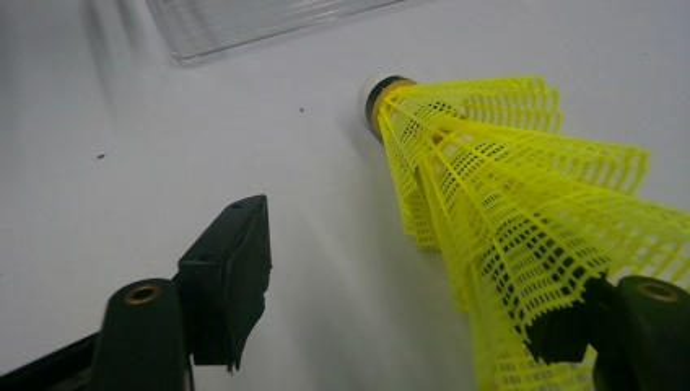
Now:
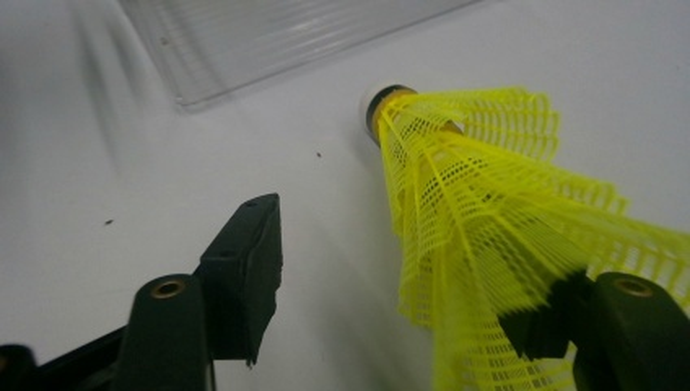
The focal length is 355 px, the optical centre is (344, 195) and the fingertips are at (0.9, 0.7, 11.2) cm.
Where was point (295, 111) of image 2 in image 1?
[285, 71]
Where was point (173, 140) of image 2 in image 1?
[166, 89]
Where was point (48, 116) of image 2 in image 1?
[48, 60]
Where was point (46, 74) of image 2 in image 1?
[48, 22]
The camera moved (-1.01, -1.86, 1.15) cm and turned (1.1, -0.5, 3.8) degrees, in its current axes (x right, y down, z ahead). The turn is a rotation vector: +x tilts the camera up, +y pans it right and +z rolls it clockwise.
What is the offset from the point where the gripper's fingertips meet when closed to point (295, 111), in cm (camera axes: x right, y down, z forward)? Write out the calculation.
Match in image 1: (285, 71)
Lens distortion: small
Without the rotation = (285, 71) rotated by (-1.1, 0.5, -3.8) degrees = (281, 83)
Shift in y = 83 - 111 = -28 px
Pixels from centre = 83 - 195 = -112 px
Depth = (focal length * move down - pixels from centre * move ahead) / shift = (355 * (-1.86) - (-112) * 1.15) / (-28) = (-660.3 - (-128.8)) / (-28) = -531.5 / (-28) = 19.0 cm
Right of the camera = (x - centre x) * depth / focal length = (295 - 344) * 19.0 / 355 = -2.6 cm
Down from the camera = (y - centre y) * depth / focal length = (111 - 195) * 19.0 / 355 = -4.5 cm
Offset = (right, down, depth) - fingertips = (-2.6, -4.5, 19.0) - (0.9, 0.7, 11.2) = (-3.5, -5.2, 7.8) cm
Would closing now pinch that exact spot? no
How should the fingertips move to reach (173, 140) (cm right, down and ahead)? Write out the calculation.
Match in image 1: (166, 89)
Lens distortion: small
Without the rotation = (166, 89) rotated by (-1.1, 0.5, -3.8) degrees = (164, 109)
Shift in y = 109 - 140 = -31 px
Pixels from centre = 109 - 195 = -86 px
Depth = (focal length * move down - pixels from centre * move ahead) / shift = (355 * (-1.86) - (-86) * 1.15) / (-31) = (-660.3 - (-98.9)) / (-31) = -561.4 / (-31) = 18.1 cm
Right of the camera = (x - centre x) * depth / focal length = (173 - 344) * 18.1 / 355 = -8.7 cm
Down from the camera = (y - centre y) * depth / focal length = (140 - 195) * 18.1 / 355 = -2.8 cm
Offset = (right, down, depth) - fingertips = (-8.7, -2.8, 18.1) - (0.9, 0.7, 11.2) = (-9.6, -3.5, 6.9) cm
Would closing now pinch that exact spot? no
